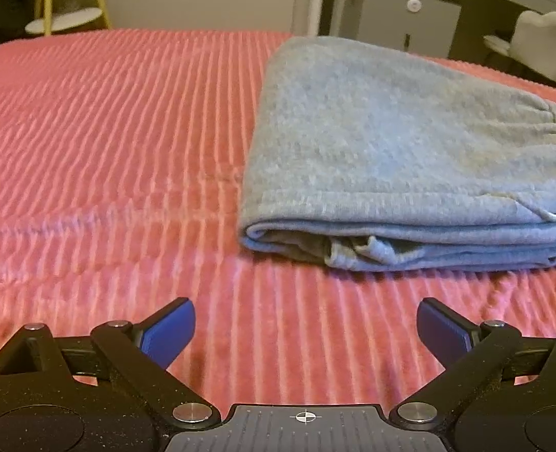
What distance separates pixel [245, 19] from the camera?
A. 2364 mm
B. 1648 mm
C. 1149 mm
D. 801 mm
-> B.
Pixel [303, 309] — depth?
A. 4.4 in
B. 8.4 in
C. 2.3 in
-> B.
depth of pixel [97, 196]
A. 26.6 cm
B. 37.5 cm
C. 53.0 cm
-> A.
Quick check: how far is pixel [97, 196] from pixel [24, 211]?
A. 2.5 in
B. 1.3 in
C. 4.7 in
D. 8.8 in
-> A.
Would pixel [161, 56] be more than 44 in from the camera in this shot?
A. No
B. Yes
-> A.
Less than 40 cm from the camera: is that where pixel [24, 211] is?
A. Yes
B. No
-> A.
